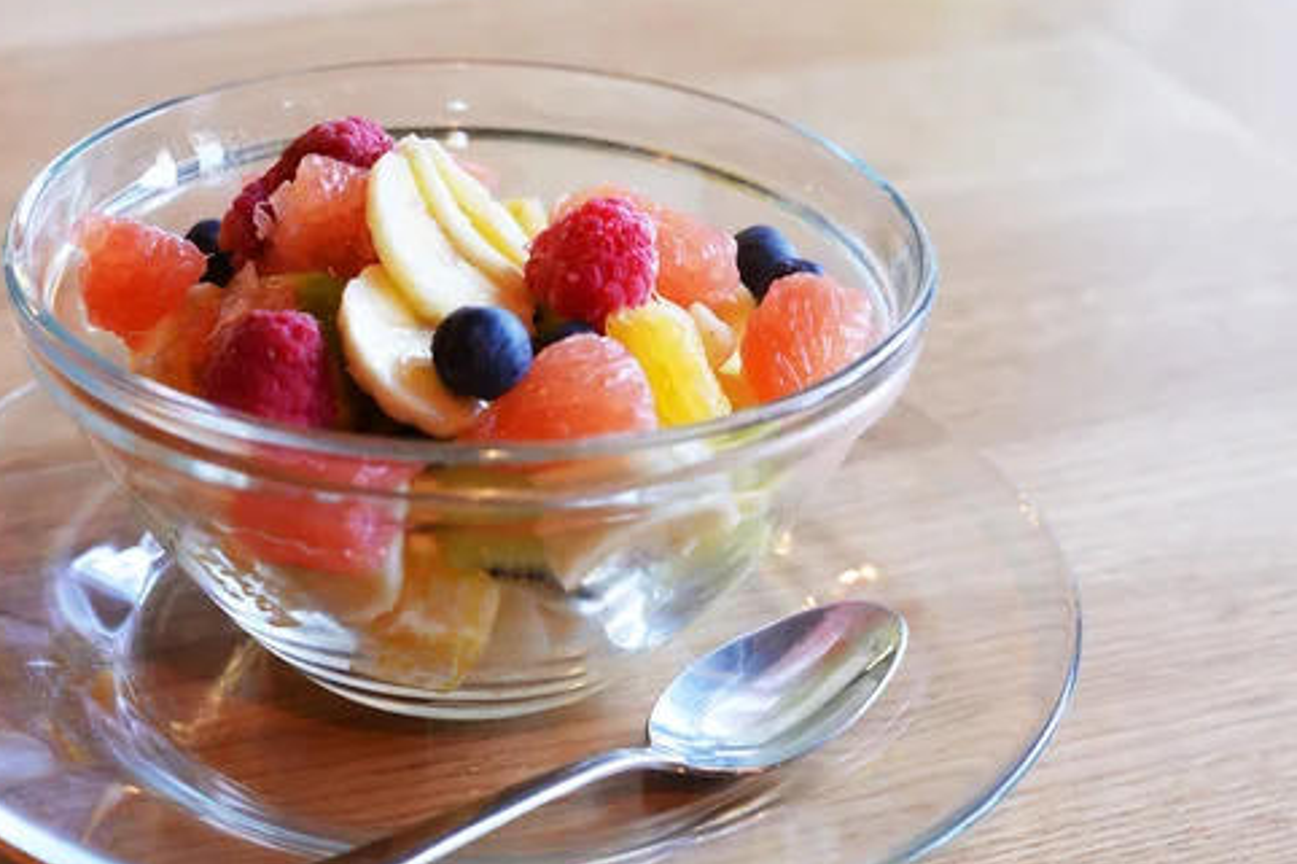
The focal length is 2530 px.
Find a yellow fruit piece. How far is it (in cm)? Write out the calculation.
Pixel: (426, 248)
Endpoints: (367, 176), (523, 318)
Span in pixels = sqrt((523 - 367)^2 + (318 - 176)^2) = 211 px
True span ≈ 3.0 cm
Distance from the camera = focal length * true span / span in pixels = 2530 * 3.0 / 211 = 36.0 cm
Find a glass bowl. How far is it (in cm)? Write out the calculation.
Pixel: (472, 515)
Endpoints: (68, 410), (908, 370)
Span in pixels = sqrt((908 - 68)^2 + (410 - 370)^2) = 841 px
True span ≈ 11.4 cm
Distance from the camera = focal length * true span / span in pixels = 2530 * 11.4 / 841 = 34.3 cm
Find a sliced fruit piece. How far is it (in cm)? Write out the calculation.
Pixel: (574, 397)
Endpoints: (464, 434), (644, 378)
Span in pixels = sqrt((644 - 464)^2 + (434 - 378)^2) = 189 px
True span ≈ 2.5 cm
Distance from the camera = focal length * true span / span in pixels = 2530 * 2.5 / 189 = 33.5 cm
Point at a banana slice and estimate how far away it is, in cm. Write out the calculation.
Pixel: (399, 356)
Endpoints: (351, 281), (445, 434)
Span in pixels = sqrt((445 - 351)^2 + (434 - 281)^2) = 180 px
True span ≈ 2.5 cm
Distance from the camera = focal length * true span / span in pixels = 2530 * 2.5 / 180 = 35.1 cm
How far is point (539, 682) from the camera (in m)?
0.357
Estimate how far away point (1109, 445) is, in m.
0.441
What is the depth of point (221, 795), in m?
0.344
